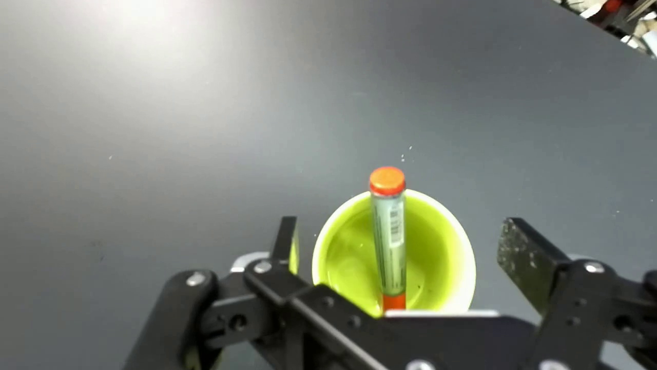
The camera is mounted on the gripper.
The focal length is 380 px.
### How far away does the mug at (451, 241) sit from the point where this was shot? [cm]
21 centimeters

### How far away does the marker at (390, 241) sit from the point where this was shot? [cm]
20 centimeters

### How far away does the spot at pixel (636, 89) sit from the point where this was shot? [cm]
33 centimeters

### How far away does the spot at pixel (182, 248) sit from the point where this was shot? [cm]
30 centimeters

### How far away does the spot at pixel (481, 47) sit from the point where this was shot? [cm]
34 centimeters

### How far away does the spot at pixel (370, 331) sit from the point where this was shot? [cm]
8 centimeters

